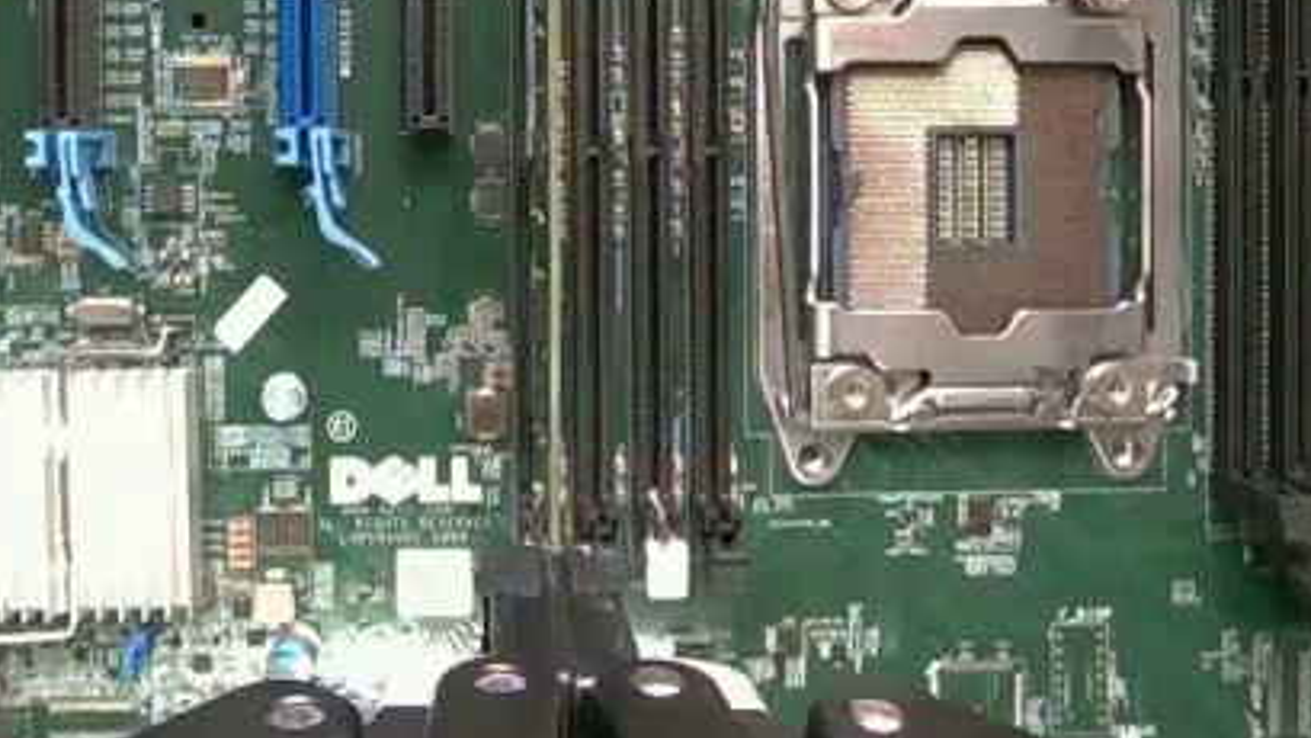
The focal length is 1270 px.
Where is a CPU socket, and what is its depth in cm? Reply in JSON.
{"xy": [969, 178], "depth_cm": 22.1}
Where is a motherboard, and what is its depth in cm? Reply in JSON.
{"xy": [549, 43], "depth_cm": 21.8}
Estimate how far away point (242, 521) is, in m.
0.220
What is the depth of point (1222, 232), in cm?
22.2
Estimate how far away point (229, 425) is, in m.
0.220
